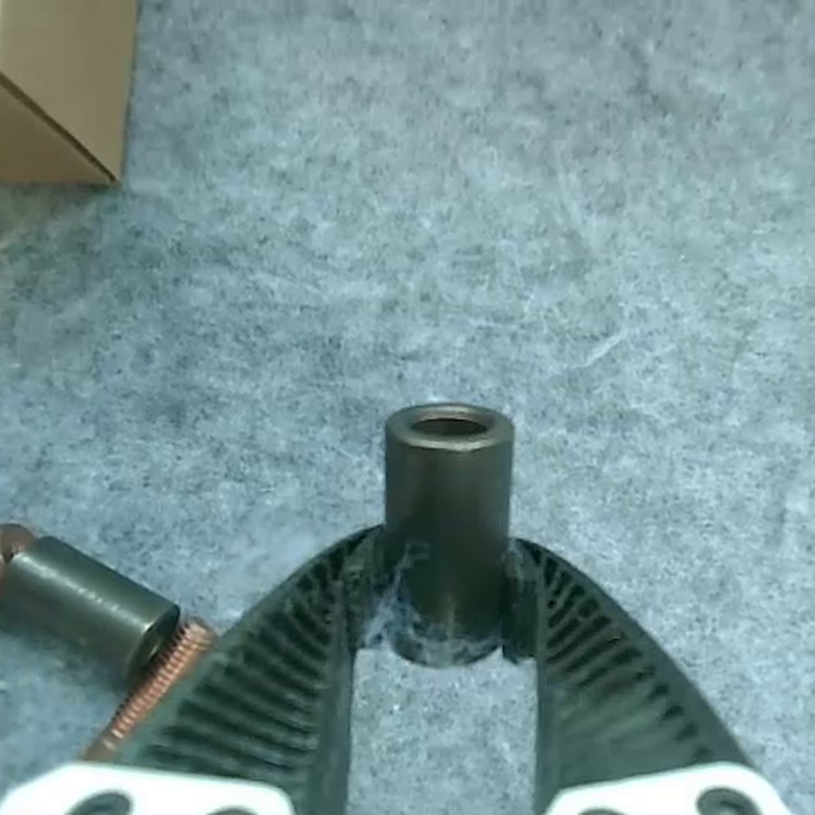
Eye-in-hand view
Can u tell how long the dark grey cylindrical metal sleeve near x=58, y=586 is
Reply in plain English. Maybe 3.6 cm.
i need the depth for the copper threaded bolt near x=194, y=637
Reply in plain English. The depth is 16.9 cm.
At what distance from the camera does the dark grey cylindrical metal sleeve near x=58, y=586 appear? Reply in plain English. The camera is 16.2 cm from the dark grey cylindrical metal sleeve near x=58, y=586.
